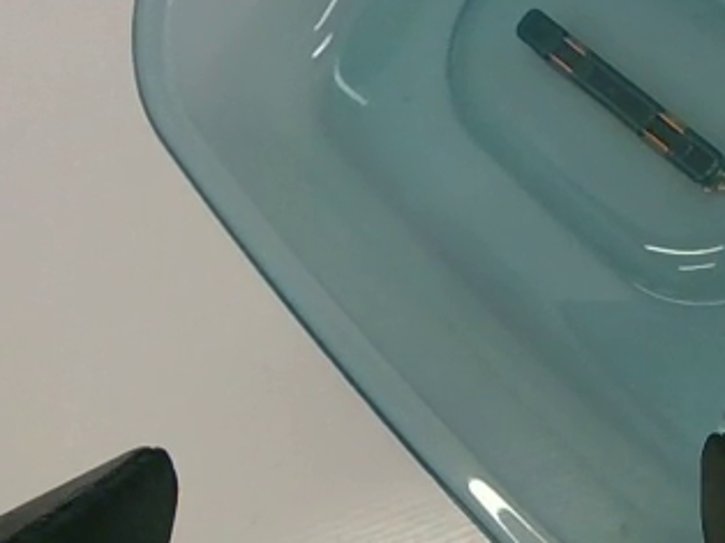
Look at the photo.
Input: Does the camera see the teal tray at (486, 502) from a shorter distance than the small dark stick at (624, 84)? Reply YES or NO.
Output: YES
Input: Of point (116, 486) and point (354, 88), is the latter farther from the camera? Reply YES or NO.
Output: YES
Input: Judging by depth only, is point (236, 49) nearer to the viewer than point (633, 410)? Reply YES or NO.
Output: NO
Input: For this image, is point (248, 176) less than 0.6 metres away from the camera? Reply YES or NO.
Output: YES
